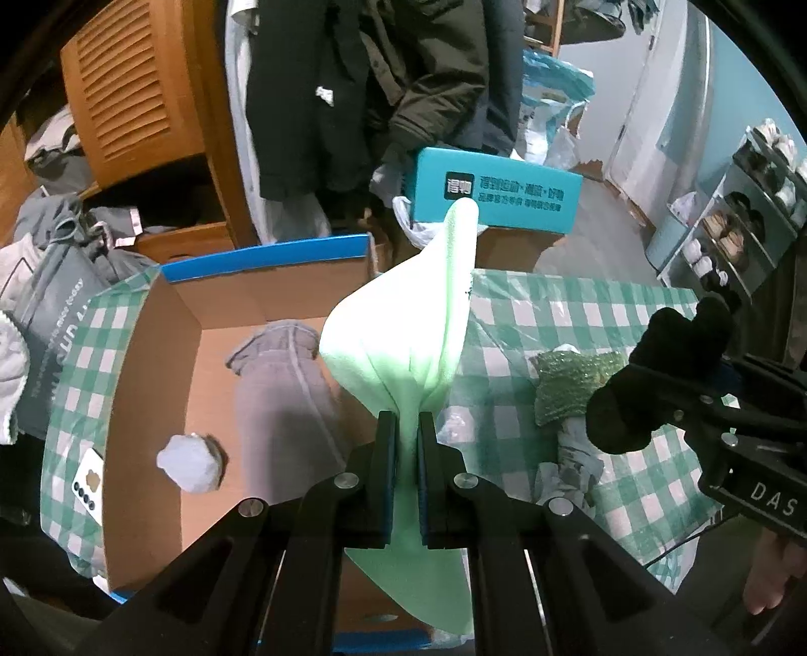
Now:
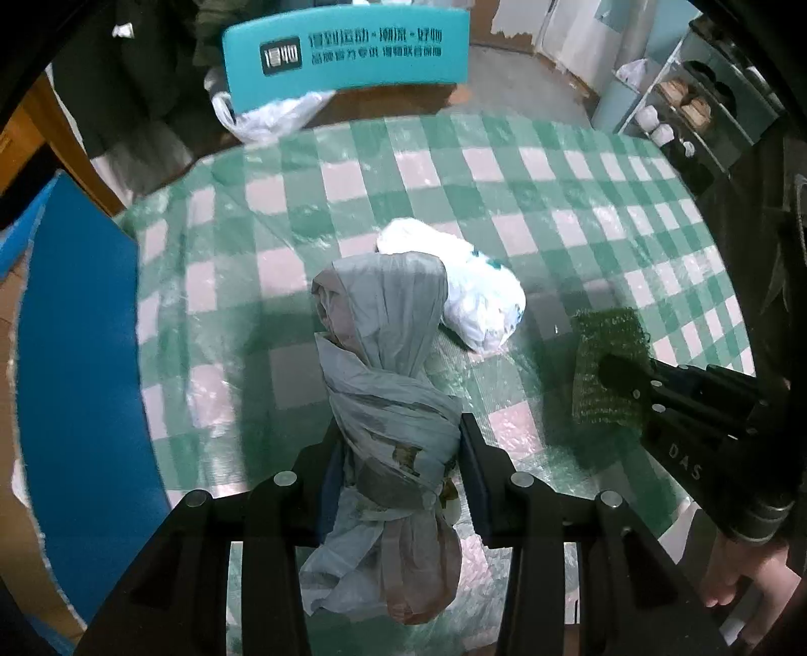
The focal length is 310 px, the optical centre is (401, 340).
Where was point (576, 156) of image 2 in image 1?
[642, 308]
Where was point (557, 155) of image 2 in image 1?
[631, 308]
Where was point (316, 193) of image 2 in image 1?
[510, 317]
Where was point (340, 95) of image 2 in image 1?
[489, 229]
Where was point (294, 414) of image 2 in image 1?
[504, 442]
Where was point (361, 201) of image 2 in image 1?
[533, 328]
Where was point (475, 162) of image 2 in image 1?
[589, 312]
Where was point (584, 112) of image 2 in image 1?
[640, 241]
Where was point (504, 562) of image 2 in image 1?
hidden
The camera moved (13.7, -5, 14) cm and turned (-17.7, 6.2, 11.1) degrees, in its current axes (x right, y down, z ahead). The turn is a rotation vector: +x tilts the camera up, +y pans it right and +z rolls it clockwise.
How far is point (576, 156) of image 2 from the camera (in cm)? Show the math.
Same point in image 1: (642, 308)
Lens distortion: too large to triangulate
Depth by eye ~ 24.3 cm
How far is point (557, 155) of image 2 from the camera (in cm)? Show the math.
Same point in image 1: (631, 308)
Lens distortion: too large to triangulate
Depth by eye ~ 23.9 cm
